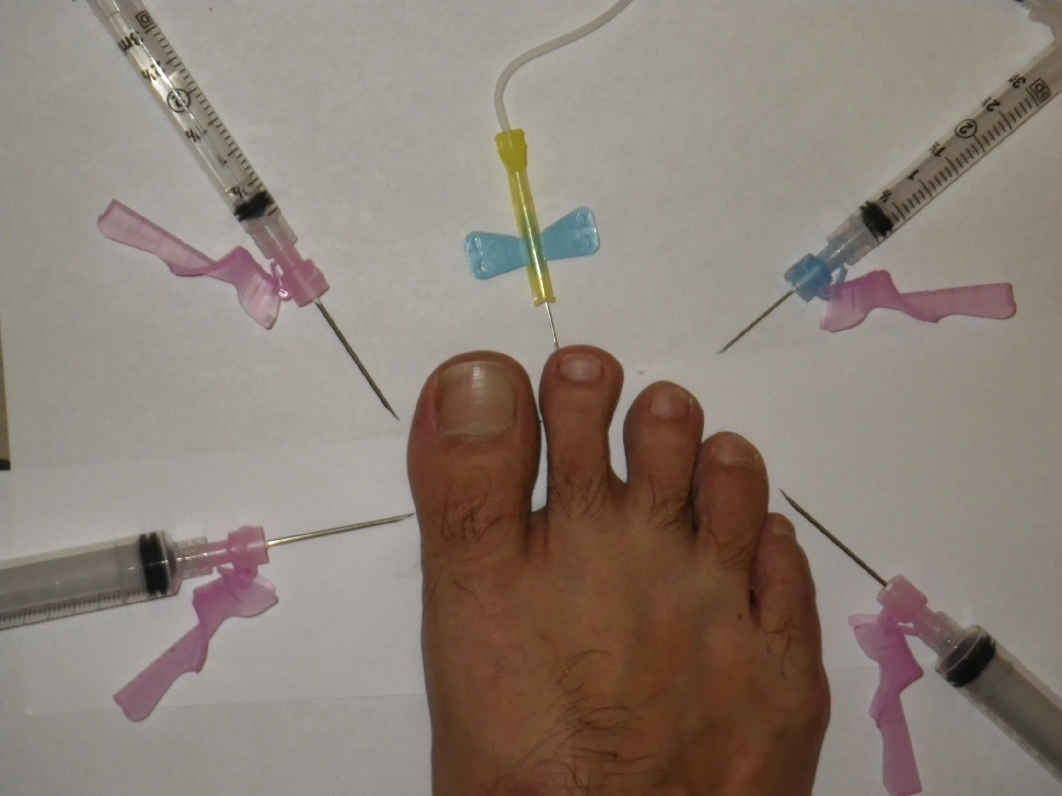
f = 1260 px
How much length does the needle shaft at (338, 529) have?
3.7 cm
How long is the pink plastic safety wing at (912, 305) in reality?
4.6 cm
How far back from the lens is the pink plastic safety wing at (912, 305)?
31.3 cm
